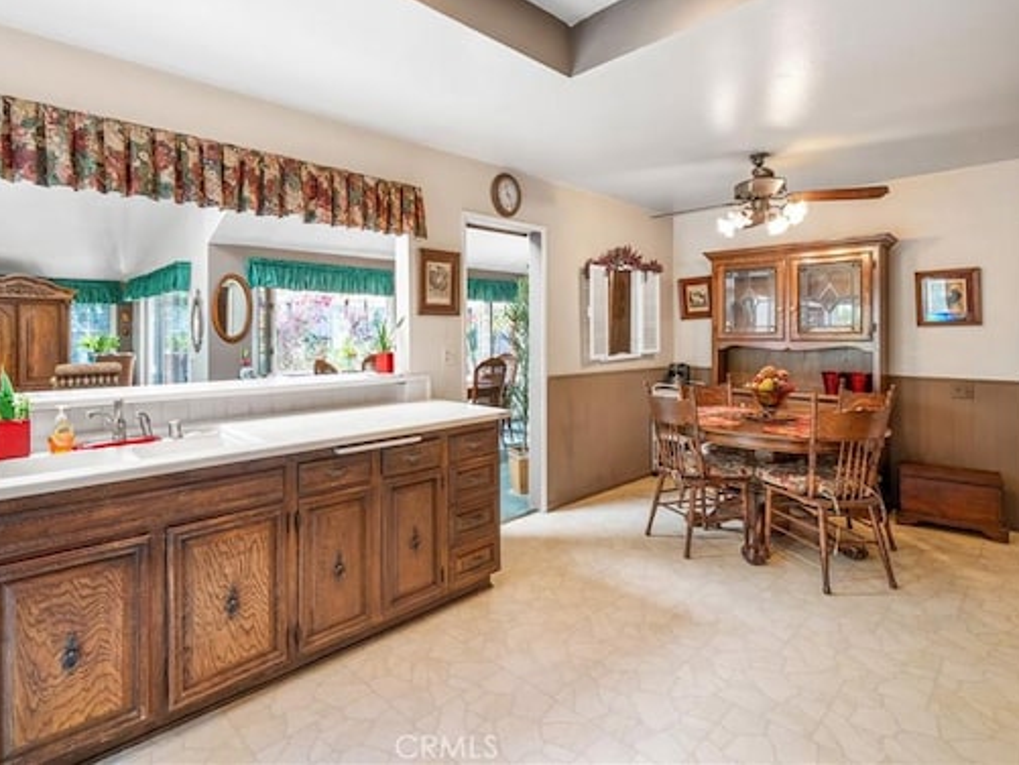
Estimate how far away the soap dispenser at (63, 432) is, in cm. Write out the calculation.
Edges: (59, 407), (65, 452)
Real span ≈ 16.7 cm
Span in pixels = √((65 − 59)² + (452 − 407)²) = 45 px
Focal length ≈ 550 px
Distance = focal length × real span / span in pixels = 550 × 16.7 / 45 = 204.1 cm
